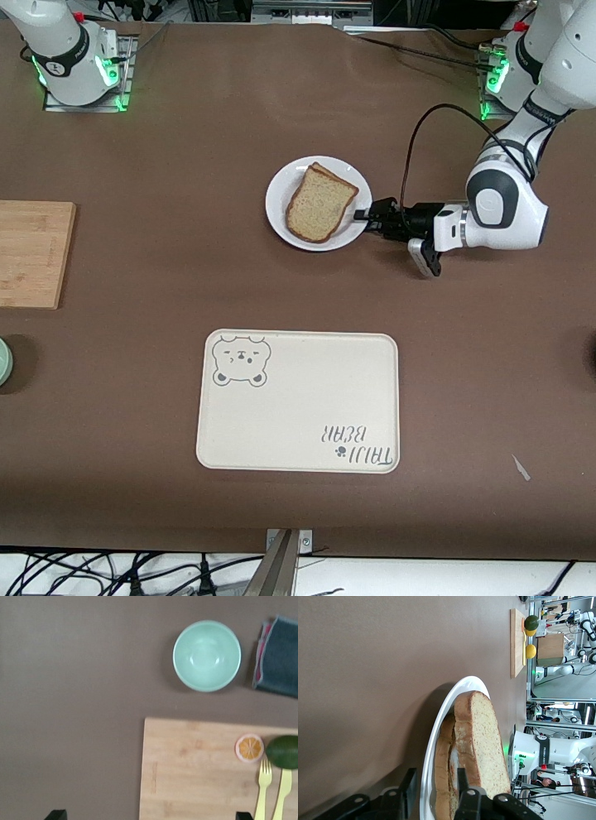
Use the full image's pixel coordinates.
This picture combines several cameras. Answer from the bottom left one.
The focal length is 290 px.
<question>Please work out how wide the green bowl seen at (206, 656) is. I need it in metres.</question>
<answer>0.120m</answer>
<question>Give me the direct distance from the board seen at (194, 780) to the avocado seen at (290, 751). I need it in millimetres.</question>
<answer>193mm</answer>
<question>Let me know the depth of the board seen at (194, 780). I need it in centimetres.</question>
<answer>57.8cm</answer>
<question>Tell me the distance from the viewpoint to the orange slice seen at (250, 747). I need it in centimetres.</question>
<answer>56.0cm</answer>
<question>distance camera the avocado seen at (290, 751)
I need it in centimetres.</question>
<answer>50.6cm</answer>
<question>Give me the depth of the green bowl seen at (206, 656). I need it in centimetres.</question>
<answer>54.0cm</answer>
